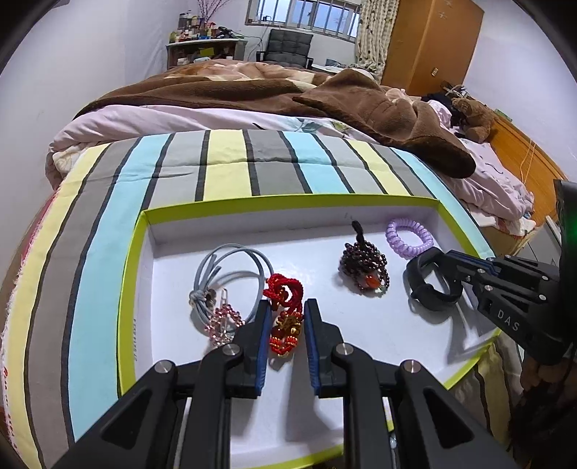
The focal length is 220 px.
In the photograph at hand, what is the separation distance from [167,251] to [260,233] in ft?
0.231

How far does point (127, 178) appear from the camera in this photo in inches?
7.38

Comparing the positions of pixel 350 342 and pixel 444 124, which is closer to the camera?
pixel 350 342

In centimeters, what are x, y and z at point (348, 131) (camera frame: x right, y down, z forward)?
(14.0, -24.3, 47.1)

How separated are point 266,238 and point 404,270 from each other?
11.8 cm

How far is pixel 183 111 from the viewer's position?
393mm

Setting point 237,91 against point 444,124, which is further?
point 444,124

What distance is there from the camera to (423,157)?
1.522ft

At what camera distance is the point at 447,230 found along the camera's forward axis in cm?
19.7

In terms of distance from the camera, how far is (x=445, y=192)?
28.9 cm

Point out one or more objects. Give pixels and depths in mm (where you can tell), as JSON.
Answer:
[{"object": "white tray", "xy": [202, 224], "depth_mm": 146}, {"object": "purple coil hair tie", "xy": [409, 237]}, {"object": "dark bead bracelet", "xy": [364, 269]}, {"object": "striped bed cover", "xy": [224, 162], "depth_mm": 225}, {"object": "red bead ornament", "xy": [286, 313], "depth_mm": 114}, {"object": "pink bead clip", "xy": [222, 320], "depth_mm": 112}]

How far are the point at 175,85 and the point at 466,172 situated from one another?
81.7 cm

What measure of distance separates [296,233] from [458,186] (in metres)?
0.628

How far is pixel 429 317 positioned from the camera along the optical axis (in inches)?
5.66

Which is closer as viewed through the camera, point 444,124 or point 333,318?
point 333,318

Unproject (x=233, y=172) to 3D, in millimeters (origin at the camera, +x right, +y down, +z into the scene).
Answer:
(-56, -63, 216)

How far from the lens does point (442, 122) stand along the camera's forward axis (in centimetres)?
79.6

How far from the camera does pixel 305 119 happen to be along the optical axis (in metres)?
0.441
